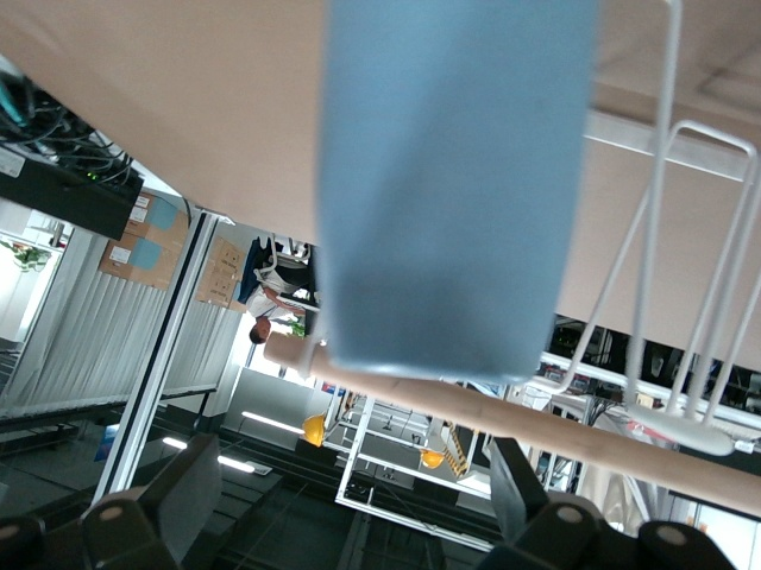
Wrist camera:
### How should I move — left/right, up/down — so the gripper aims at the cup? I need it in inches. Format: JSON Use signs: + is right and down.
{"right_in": 1.2, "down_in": -3.6}

